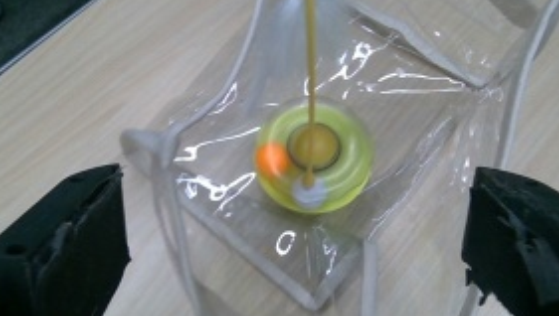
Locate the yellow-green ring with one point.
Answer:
(315, 159)

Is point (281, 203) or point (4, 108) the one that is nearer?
point (281, 203)

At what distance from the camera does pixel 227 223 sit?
34.3cm

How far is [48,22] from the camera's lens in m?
1.226

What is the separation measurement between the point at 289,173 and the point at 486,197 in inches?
9.08

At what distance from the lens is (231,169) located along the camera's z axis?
0.362 meters

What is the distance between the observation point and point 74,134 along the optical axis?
14.88 inches

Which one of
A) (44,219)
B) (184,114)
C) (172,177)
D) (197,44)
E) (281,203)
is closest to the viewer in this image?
(44,219)

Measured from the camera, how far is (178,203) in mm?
350

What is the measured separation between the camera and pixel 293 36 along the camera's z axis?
414 mm

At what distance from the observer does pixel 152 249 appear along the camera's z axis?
1.107 ft

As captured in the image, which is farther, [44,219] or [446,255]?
[446,255]

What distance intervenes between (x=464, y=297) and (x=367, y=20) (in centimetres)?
25.6

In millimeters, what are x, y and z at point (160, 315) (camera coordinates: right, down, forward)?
(-90, 119, 319)

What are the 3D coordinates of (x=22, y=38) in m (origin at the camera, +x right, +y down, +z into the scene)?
(-0.738, -0.343, 1.204)

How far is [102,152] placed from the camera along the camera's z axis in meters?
0.372

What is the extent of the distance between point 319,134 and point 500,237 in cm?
23.9

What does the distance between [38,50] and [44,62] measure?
0.055 feet
